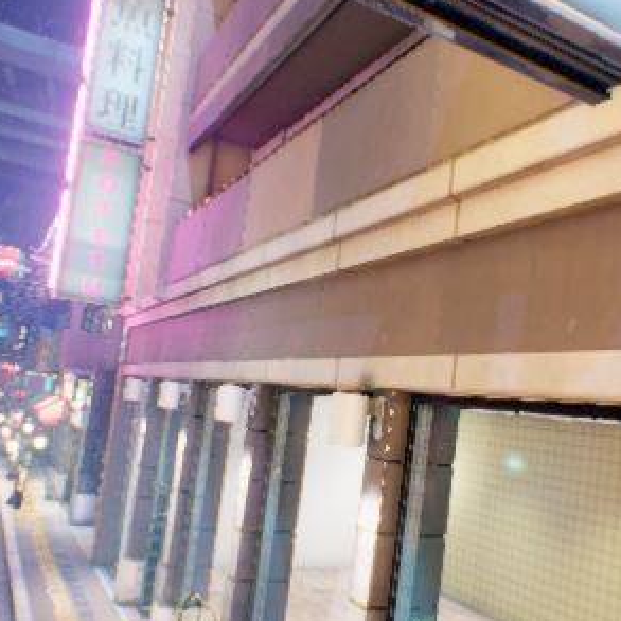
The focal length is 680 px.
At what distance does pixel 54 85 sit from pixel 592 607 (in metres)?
50.2

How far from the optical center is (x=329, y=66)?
9536 millimetres

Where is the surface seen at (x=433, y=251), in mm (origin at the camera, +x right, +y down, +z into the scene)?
(929, -427, 5050)

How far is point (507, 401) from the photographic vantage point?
14.1 feet

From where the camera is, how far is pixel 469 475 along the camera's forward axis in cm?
1543

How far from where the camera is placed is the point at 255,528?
7.69 m

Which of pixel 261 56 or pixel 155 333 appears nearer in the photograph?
pixel 261 56

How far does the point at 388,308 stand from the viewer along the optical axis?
5.49m

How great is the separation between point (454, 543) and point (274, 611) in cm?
886

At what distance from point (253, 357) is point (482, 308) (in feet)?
13.9

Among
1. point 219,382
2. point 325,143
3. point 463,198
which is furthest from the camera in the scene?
point 219,382

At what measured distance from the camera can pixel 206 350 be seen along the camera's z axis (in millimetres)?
10007

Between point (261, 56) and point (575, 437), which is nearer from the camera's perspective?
point (261, 56)

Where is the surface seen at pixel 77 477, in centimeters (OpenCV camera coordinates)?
(-717, 526, 2126)

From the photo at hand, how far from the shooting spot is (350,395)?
202 inches

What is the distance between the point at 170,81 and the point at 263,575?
10.6 m

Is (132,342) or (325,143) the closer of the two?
(325,143)

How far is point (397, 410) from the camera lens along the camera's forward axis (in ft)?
17.3

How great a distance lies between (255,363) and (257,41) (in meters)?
4.49

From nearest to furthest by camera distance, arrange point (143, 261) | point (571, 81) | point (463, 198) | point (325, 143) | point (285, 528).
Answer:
1. point (571, 81)
2. point (463, 198)
3. point (325, 143)
4. point (285, 528)
5. point (143, 261)

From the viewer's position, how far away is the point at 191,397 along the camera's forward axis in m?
10.4

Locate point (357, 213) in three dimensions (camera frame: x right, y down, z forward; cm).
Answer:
(42, -81, 585)

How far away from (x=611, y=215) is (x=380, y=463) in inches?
103
